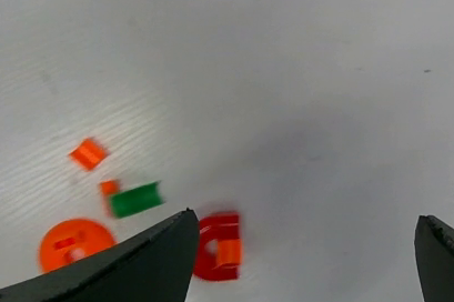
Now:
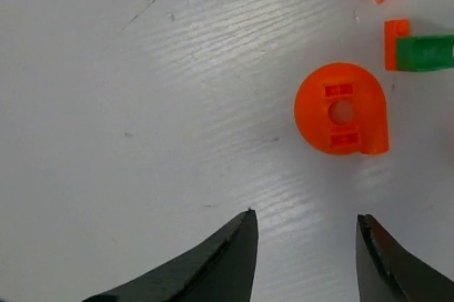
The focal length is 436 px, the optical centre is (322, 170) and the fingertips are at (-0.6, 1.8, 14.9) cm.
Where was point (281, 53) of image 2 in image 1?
[17, 223]
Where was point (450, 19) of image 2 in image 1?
[150, 172]
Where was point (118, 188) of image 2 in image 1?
out of view
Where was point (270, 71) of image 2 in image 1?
[10, 239]
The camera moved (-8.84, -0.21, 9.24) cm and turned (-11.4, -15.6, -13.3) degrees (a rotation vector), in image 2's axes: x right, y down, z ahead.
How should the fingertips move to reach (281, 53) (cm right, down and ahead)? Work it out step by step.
Match in image 1: (17, 223)
Lens distortion: small
With the camera's turn undone = (17, 223) rotated by (11.4, 15.6, 13.3) degrees = (172, 85)
Shift in x = 172 − 281 = -109 px
Pixels from centre = 172 − 322 = -150 px
Depth = (focal length × move right − pixels from centre × move ahead) / shift = (436 × (-8.84) − (-150) × 9.24) / (-109) = (-3854.24 − (-1386)) / (-109) = -2468.24 / (-109) = 22.6 cm
Right of the camera = (x − centre x) × depth / focal length = (281 − 322) × 22.6 / 436 = -2.1 cm
Down from the camera = (y − centre y) × depth / focal length = (53 − 170) × 22.6 / 436 = -6.1 cm
From the fingertips = (right, down, depth) − fingertips = (-2.1, -6.1, 22.6) − (-0.6, 1.8, 14.9) = (-1.5, -7.9, 7.7) cm
If I closed now, would that point be between the fingertips? no
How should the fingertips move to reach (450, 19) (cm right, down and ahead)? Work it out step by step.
Match in image 1: (150, 172)
Lens distortion: small
With the camera's turn undone = (150, 172) rotated by (11.4, 15.6, 13.3) degrees = (287, 62)
Shift in x = 287 − 450 = -163 px
Pixels from centre = 287 − 322 = -35 px
Depth = (focal length × move right − pixels from centre × move ahead) / shift = (436 × (-8.84) − (-35) × 9.24) / (-163) = (-3854.24 − (-323.4)) / (-163) = -3530.84 / (-163) = 21.7 cm
Right of the camera = (x − centre x) × depth / focal length = (450 − 322) × 21.7 / 436 = 6.4 cm
Down from the camera = (y − centre y) × depth / focal length = (19 − 170) × 21.7 / 436 = -7.5 cm
From the fingertips = (right, down, depth) − fingertips = (6.4, -7.5, 21.7) − (-0.6, 1.8, 14.9) = (7.0, -9.3, 6.8) cm
If I closed now, would that point be between the fingertips? no
